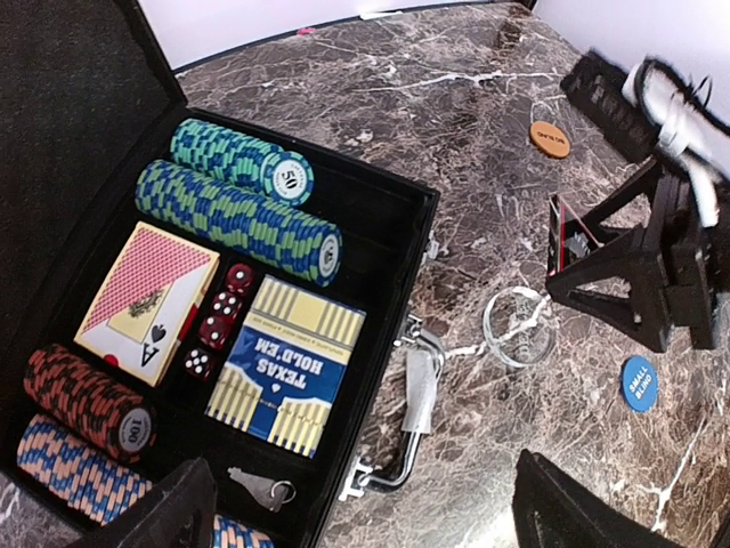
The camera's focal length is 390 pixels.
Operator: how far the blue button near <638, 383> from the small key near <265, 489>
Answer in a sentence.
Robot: The straight-line distance between the blue button near <638, 383> and the small key near <265, 489> is 303 millimeters.
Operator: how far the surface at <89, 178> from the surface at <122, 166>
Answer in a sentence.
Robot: The straight-line distance between the surface at <89, 178> and the surface at <122, 166> is 27 millimeters.
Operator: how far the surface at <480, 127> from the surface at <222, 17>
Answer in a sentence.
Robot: The straight-line distance between the surface at <480, 127> and the surface at <222, 17> is 291 millimeters.
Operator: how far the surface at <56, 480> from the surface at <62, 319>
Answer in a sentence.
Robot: The straight-line distance between the surface at <56, 480> and the surface at <62, 319> is 98 millimeters.
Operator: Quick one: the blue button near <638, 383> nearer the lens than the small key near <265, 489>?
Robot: No
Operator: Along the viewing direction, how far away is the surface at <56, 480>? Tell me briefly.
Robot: The surface at <56, 480> is at a depth of 150 millimeters.
